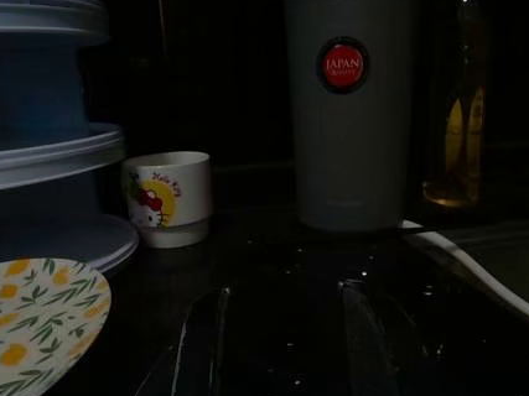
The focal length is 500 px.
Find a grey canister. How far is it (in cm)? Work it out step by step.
Pixel: (351, 10)
Opposite edges: (291, 95), (409, 95)
Span in the image = 409 − 291 = 118 px
Actual span ≈ 10.7 cm
Distance from the camera = focal length × actual span ÷ span in the image = 500 × 10.7 ÷ 118 = 45.3 cm
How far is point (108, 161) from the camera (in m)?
0.396
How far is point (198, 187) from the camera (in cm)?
47.2
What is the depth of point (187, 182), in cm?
46.1
